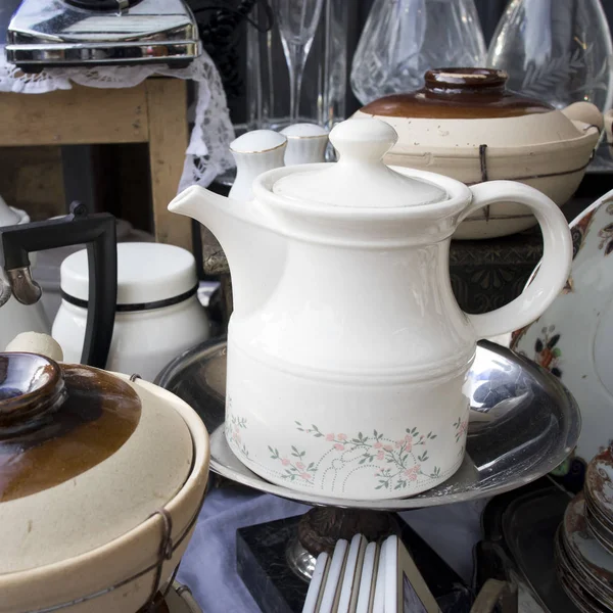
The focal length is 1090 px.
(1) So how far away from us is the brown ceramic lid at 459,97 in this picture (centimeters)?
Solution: 87.2
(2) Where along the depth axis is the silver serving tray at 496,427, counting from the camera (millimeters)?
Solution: 765
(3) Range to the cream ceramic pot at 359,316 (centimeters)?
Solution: 65.9
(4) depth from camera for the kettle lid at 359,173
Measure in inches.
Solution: 26.4
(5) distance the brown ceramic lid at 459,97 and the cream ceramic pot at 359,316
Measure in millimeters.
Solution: 289
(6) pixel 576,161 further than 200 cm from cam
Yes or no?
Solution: no
